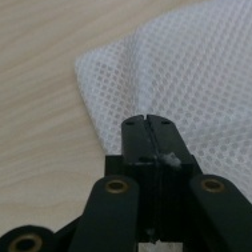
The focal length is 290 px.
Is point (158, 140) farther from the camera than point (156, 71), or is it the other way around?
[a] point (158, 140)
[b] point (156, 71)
[b]
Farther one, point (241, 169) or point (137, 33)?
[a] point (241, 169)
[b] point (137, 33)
[b]
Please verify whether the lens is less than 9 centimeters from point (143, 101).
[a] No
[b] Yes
[a]
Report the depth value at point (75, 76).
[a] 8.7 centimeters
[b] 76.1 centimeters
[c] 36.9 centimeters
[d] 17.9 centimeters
[d]
